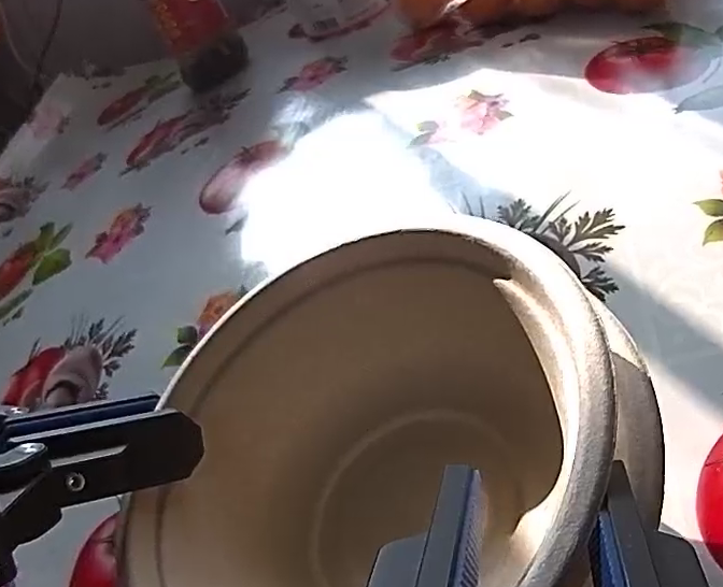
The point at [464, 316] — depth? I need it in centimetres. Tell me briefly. Estimated at 17.1 centimeters.
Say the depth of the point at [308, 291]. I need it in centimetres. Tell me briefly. 19.0 centimeters, roughly.
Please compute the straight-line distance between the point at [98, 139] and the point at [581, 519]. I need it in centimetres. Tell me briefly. Roughly 63.9 centimeters in a straight line.
